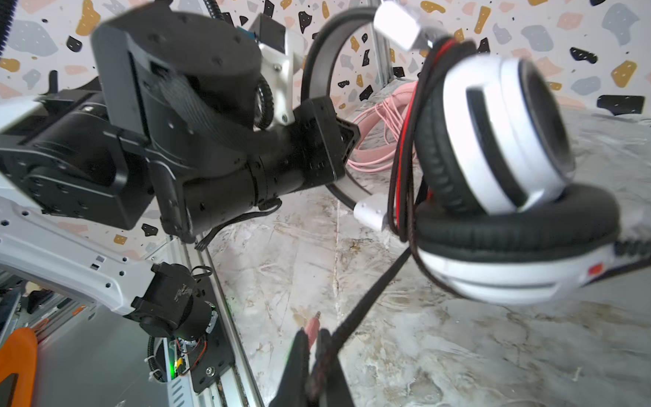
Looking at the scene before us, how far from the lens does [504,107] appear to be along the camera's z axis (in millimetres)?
122

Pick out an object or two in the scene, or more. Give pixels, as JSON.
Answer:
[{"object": "black cord", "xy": [370, 296]}]

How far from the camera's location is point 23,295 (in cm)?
69.0

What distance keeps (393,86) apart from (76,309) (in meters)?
1.023

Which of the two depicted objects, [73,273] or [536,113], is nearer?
[536,113]

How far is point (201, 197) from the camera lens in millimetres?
152

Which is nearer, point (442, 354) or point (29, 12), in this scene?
point (442, 354)

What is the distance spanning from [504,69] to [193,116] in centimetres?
14.9

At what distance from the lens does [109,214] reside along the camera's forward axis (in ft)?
0.474

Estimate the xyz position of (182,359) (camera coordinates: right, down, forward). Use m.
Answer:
(-0.249, 0.253, 0.423)

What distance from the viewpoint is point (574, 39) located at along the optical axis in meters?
0.456

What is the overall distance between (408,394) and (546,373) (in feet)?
0.479

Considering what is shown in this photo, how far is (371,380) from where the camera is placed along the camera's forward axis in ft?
1.067

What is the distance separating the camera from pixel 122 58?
105mm

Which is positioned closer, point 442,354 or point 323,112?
point 323,112

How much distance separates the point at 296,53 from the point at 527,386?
397 millimetres

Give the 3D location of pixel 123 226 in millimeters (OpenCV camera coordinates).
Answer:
(-127, 14, 150)

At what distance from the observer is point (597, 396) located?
263mm
